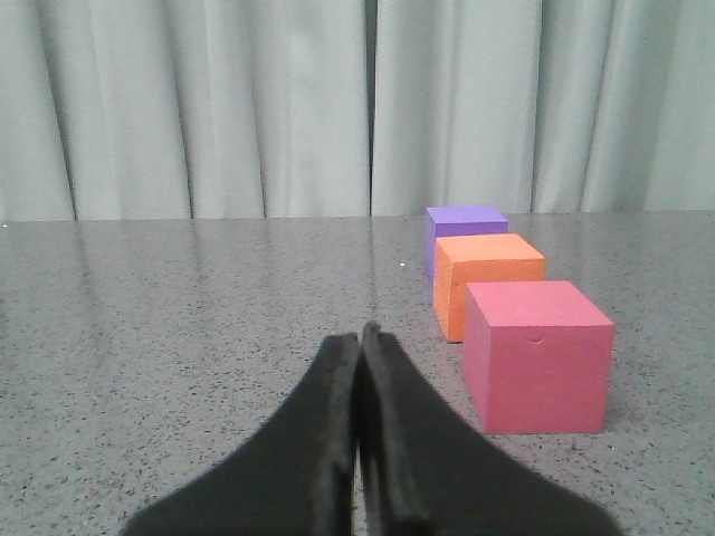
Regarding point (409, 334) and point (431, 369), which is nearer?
point (431, 369)

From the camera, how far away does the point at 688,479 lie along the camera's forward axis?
246mm

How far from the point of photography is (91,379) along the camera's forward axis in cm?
34.2

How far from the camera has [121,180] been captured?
0.712m

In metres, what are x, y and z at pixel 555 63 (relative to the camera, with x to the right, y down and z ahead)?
(0.244, -0.223, 0.683)

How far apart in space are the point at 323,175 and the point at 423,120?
0.488 ft

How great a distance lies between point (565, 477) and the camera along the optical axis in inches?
9.81

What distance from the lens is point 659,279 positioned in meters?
0.487

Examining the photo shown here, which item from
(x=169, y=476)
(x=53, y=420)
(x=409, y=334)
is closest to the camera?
(x=169, y=476)

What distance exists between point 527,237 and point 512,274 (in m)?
0.274

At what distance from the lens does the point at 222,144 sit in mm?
699

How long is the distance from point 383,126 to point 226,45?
0.214 meters

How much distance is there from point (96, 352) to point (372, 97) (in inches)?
18.18

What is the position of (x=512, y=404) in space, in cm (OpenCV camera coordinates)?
(7.7, 8.1, 27.6)

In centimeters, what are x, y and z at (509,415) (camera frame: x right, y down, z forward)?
(7.7, 8.7, 27.8)

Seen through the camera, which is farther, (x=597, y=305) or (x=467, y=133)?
(x=467, y=133)

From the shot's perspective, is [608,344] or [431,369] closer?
[608,344]

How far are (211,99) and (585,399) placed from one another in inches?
22.53

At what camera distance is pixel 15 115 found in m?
0.683

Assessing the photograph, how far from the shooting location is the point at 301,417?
83 millimetres

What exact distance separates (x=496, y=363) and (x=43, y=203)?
0.671 m

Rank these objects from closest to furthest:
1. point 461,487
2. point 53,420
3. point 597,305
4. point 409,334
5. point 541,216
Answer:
1. point 461,487
2. point 53,420
3. point 409,334
4. point 597,305
5. point 541,216

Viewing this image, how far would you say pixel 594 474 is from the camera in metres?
0.252
